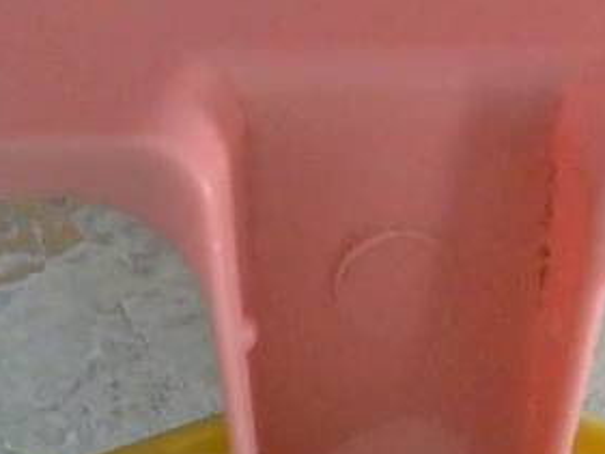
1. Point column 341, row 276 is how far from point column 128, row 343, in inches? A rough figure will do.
2
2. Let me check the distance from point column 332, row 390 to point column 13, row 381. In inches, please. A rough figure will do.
2
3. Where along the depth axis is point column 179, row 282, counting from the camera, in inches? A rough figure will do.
4
